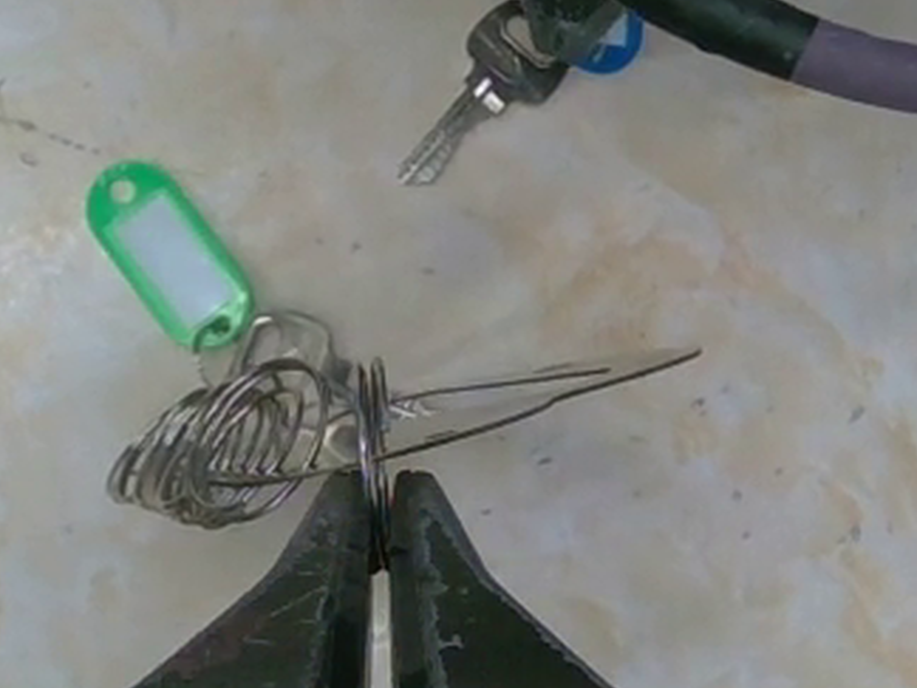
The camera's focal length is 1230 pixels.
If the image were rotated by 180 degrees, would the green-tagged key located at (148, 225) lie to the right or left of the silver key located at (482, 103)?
right

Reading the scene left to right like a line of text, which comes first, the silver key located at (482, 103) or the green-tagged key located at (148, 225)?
the green-tagged key

